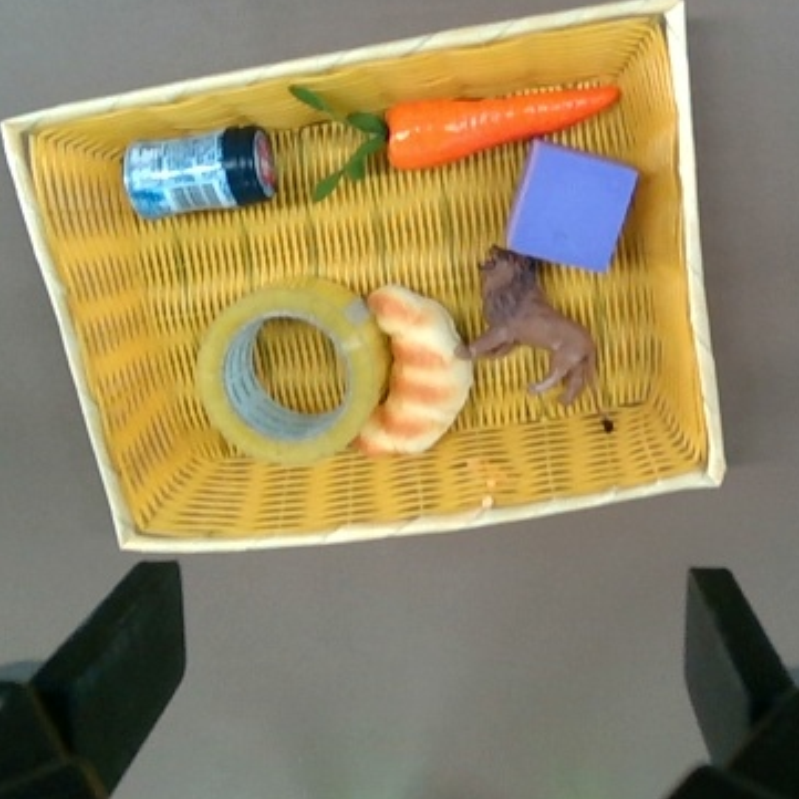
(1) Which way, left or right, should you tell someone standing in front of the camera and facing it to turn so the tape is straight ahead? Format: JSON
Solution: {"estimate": "right"}
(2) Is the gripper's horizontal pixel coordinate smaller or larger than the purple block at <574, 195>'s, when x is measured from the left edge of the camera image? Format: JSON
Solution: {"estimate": "smaller"}
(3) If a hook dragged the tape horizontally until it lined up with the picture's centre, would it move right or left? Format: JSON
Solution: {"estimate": "right"}
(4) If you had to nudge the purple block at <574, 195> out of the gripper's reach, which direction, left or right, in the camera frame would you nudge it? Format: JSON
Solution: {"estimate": "right"}
